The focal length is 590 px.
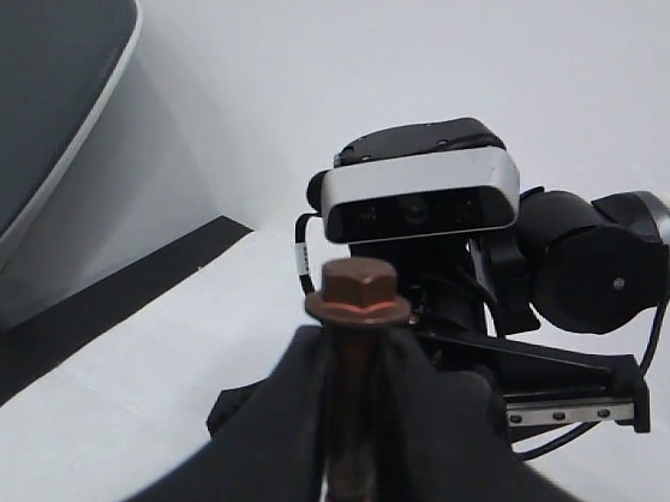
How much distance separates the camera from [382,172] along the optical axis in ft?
0.69

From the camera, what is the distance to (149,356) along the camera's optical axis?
48.9 cm

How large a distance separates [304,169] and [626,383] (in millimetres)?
547

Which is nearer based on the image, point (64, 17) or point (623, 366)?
point (623, 366)

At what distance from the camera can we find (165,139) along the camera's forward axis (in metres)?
0.75

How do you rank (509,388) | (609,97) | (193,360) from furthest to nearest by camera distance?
(609,97), (193,360), (509,388)

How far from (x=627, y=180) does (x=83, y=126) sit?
53.1cm

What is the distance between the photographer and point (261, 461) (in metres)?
0.07

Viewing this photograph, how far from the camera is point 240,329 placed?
0.57 meters

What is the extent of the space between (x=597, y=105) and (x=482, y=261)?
41.7 cm

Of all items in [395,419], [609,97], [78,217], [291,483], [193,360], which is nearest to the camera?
[291,483]

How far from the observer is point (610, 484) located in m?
0.56

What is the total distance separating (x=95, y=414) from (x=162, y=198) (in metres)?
0.41

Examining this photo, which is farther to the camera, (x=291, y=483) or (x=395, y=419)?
(x=395, y=419)

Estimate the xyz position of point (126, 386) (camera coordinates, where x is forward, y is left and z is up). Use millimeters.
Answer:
(452, 154, -99)

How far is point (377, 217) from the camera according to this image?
0.21 m

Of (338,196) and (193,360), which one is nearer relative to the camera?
(338,196)

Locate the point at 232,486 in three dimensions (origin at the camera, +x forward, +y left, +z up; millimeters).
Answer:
(67, 11, -26)

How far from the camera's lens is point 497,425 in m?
0.20

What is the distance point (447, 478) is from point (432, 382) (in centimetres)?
2.6

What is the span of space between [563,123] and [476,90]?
95mm

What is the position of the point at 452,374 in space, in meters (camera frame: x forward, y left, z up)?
(0.185, -0.036, -0.038)

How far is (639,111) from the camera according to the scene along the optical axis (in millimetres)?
576
